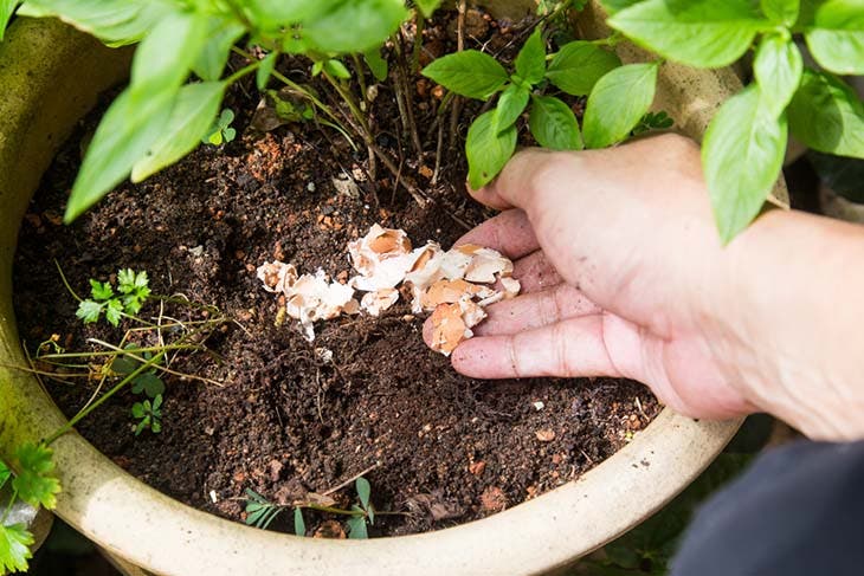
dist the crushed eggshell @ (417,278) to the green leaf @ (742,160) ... 174 mm
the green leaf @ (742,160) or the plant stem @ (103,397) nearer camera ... The green leaf
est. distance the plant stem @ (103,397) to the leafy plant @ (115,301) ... 44 mm
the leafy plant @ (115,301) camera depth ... 537 mm
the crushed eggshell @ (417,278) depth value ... 563 mm
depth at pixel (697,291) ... 478 mm
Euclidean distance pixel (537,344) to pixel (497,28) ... 160 mm
